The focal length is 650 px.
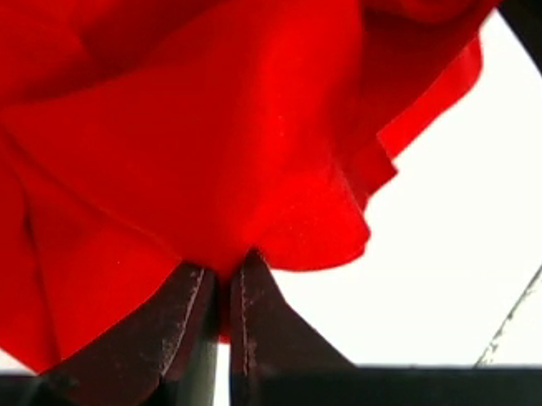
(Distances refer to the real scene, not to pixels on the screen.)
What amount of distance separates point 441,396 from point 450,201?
389 millimetres

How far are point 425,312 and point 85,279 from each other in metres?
0.275

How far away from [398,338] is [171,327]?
34.4 cm

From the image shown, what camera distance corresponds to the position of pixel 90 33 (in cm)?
21.7

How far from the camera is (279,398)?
0.040 meters

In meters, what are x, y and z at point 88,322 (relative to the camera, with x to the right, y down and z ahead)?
(-0.063, 0.041, 0.221)

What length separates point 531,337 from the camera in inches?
22.15

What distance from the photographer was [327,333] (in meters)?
0.093

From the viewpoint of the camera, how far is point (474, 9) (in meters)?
0.208

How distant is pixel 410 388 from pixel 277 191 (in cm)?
11.4

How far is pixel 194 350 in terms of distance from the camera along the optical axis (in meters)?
0.095

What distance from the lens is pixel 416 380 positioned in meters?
0.035

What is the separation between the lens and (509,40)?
15.61 inches

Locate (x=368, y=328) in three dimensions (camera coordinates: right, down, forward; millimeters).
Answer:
(59, 76, 394)

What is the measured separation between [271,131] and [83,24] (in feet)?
0.338

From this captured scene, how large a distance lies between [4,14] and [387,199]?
0.231 m

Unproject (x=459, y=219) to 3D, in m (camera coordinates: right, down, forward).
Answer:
(0.122, 0.011, 0.425)

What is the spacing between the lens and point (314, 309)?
0.352 metres
